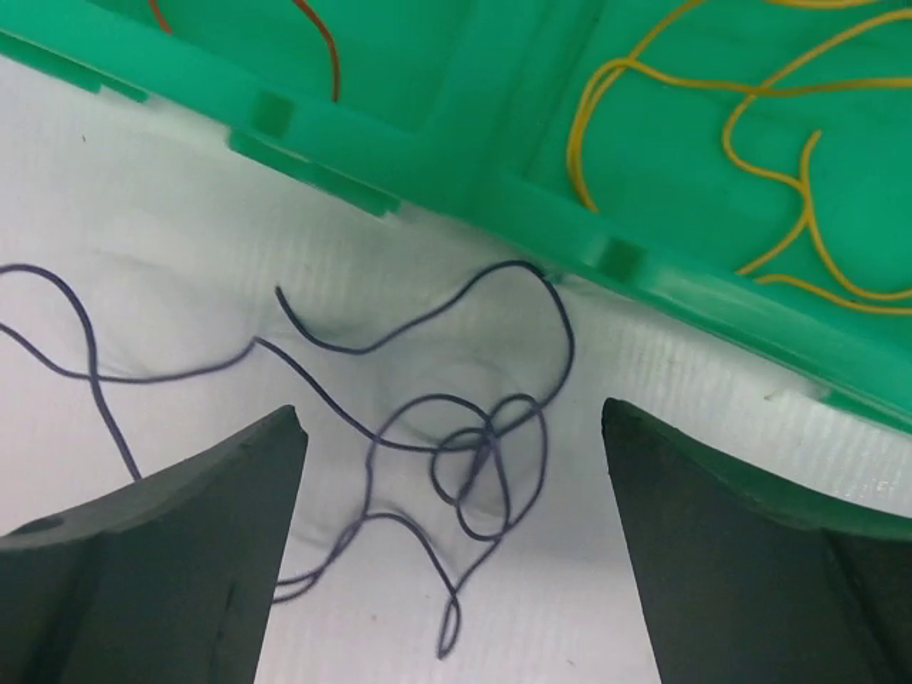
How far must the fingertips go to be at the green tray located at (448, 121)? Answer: approximately 80 millimeters
